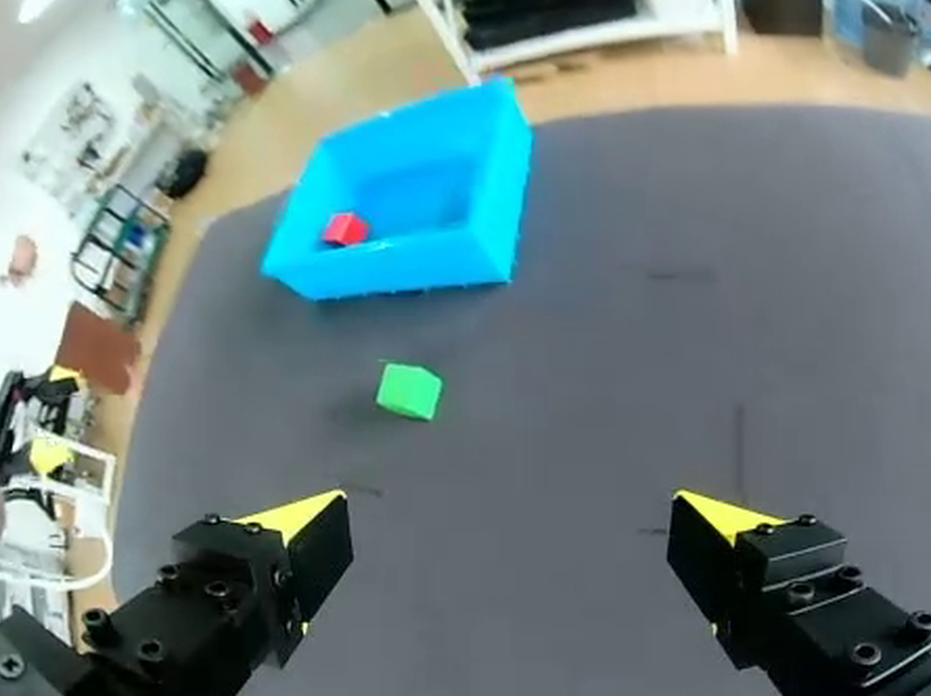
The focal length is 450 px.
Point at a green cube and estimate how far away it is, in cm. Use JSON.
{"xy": [411, 391], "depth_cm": 29.0}
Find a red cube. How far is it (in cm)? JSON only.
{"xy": [346, 230], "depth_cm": 38.2}
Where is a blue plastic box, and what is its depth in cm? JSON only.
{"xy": [434, 172], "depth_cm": 41.2}
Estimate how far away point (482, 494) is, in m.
0.273
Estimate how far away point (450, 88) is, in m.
1.819
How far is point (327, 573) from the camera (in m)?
0.085
